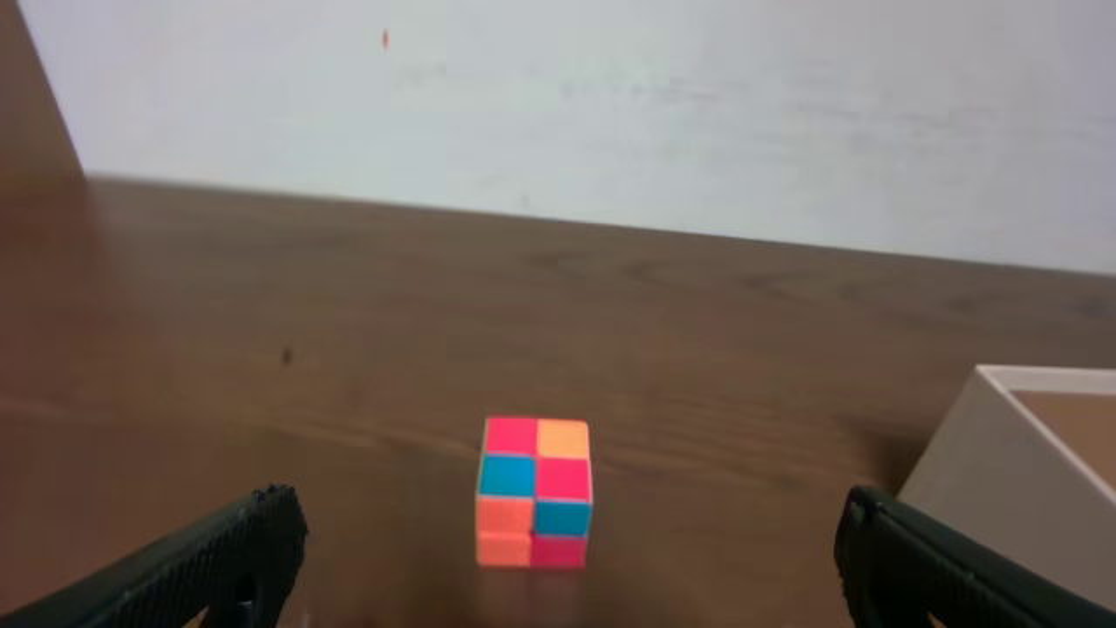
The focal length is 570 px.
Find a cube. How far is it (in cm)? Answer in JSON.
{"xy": [536, 471], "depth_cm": 25.1}
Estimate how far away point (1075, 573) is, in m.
0.203
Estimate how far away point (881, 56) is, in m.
0.512
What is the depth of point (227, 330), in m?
0.402
